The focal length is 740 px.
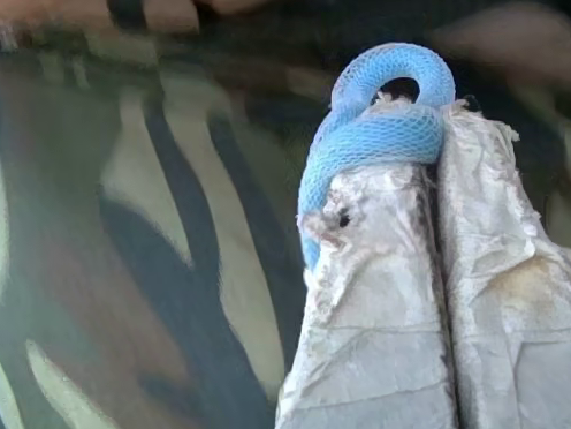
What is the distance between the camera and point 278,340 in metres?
0.23

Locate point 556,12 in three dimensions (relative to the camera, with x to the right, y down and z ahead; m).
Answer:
(0.121, -0.090, 0.316)

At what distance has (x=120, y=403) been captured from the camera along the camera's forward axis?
29.1 cm

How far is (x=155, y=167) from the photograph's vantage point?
0.859 ft

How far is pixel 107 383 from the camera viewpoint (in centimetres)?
29.6

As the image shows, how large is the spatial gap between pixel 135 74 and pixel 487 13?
17.1cm

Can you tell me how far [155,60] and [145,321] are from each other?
9.7cm

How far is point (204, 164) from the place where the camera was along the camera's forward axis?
9.60 inches

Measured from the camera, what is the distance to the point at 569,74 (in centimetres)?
31.9

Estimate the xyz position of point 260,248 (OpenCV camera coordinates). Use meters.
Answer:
(-0.007, 0.010, 0.230)

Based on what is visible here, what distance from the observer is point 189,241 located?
25.4 centimetres

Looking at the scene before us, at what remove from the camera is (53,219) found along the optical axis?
31.2 centimetres

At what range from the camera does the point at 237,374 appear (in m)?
0.24

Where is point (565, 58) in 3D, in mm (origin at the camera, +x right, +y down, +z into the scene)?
(126, -70, 319)

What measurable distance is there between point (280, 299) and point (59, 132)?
0.428 ft
